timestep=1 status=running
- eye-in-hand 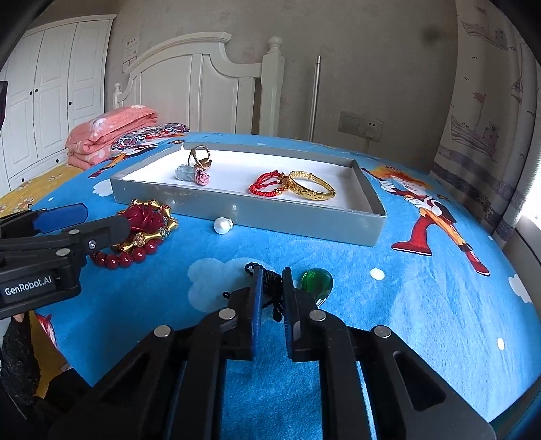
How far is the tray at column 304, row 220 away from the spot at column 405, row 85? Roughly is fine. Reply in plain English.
About 82 centimetres.
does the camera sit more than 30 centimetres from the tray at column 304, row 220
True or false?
False.
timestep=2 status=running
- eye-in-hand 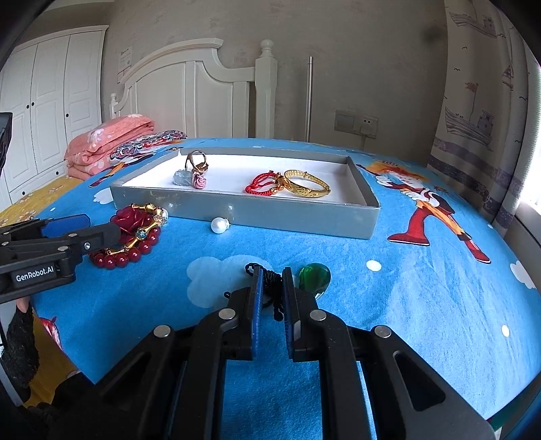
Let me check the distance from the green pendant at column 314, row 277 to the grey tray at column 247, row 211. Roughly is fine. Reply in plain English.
Approximately 8 centimetres.
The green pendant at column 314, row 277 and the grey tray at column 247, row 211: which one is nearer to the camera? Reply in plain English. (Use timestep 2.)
That's the green pendant.
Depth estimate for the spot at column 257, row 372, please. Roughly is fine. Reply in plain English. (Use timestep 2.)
About 8 centimetres from the camera.
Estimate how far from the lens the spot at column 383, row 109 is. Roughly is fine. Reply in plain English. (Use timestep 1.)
Approximately 65 centimetres.
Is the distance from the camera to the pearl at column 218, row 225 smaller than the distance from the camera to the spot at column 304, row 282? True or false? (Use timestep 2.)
False.
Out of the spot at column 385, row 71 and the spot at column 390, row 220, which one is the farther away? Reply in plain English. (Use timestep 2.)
The farther one is the spot at column 385, row 71.
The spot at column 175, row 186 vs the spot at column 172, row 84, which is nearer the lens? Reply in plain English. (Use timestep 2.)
It's the spot at column 175, row 186.
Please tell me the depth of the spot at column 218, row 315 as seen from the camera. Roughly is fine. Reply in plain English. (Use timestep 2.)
I'd say 8 centimetres.
